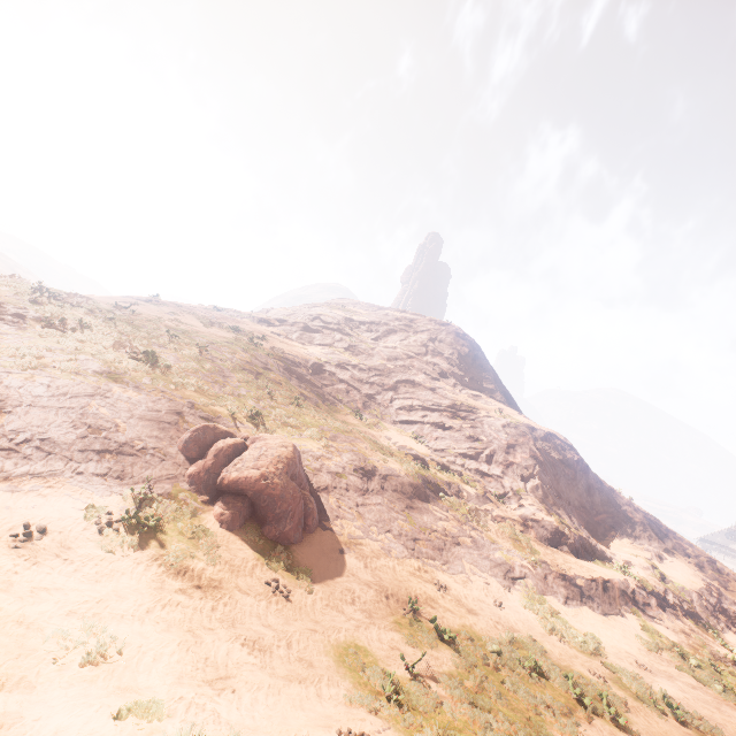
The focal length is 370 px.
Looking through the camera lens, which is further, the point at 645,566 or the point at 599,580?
the point at 645,566

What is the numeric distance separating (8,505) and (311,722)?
29.3 feet

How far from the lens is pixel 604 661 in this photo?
43.3 ft

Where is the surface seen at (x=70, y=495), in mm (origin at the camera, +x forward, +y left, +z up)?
(10211, 8249, -3526)

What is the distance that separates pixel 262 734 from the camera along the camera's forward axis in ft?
18.6

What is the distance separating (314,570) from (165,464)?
20.4ft

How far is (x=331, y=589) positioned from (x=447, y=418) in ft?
72.1

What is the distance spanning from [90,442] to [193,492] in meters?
3.61

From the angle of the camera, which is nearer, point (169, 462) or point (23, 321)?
point (169, 462)

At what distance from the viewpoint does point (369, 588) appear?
11984 mm

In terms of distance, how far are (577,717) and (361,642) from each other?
5945 mm

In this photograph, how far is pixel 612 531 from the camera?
30406 mm

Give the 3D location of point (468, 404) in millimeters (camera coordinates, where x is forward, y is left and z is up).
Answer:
(35281, -9647, -3473)

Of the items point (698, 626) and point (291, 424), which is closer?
point (291, 424)

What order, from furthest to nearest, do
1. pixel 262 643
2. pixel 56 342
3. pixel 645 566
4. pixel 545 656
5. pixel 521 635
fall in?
pixel 645 566 → pixel 56 342 → pixel 521 635 → pixel 545 656 → pixel 262 643

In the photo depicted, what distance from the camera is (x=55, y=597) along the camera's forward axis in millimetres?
7371

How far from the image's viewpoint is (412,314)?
6244cm

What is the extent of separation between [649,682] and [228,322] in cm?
3362

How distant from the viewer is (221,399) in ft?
58.5

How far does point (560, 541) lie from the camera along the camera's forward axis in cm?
2216

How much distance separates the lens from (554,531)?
22438 mm

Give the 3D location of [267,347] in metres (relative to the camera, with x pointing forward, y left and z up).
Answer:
(29.09, 7.96, 1.59)

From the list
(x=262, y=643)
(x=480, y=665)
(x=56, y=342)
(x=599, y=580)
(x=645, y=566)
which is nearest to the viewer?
(x=262, y=643)
